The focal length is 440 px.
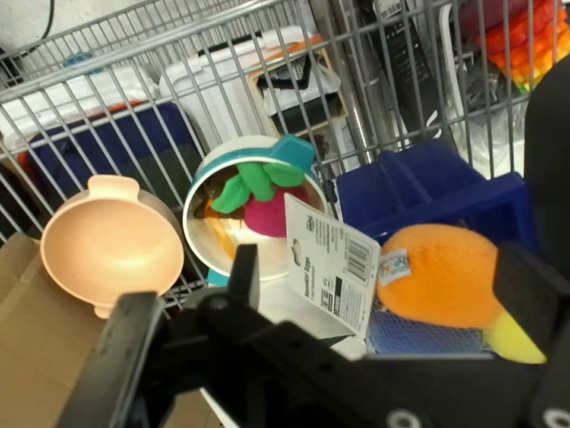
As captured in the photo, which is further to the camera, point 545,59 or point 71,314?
point 545,59

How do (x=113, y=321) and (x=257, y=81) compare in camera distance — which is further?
(x=257, y=81)

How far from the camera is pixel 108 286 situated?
1.426 ft

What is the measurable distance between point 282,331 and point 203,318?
2.5 centimetres

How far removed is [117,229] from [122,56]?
0.511 feet

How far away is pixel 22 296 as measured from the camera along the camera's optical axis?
1.317 ft

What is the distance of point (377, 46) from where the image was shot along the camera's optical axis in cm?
84.9

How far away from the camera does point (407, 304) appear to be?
26.1cm

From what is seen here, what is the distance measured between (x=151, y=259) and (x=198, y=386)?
344mm

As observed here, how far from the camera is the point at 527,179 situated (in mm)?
412

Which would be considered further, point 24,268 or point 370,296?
point 24,268

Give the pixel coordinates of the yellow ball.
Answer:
(515, 338)

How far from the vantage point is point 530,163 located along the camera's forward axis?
0.40 m

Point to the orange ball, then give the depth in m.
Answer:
(438, 277), 0.248 m

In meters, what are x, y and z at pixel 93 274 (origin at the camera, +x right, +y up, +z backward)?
(-0.185, -0.058, -0.428)

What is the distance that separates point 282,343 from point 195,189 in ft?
0.91

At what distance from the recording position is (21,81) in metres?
1.09

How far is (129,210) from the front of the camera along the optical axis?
15.64 inches

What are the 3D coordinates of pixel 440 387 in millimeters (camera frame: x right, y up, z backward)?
(31, -35, -86)
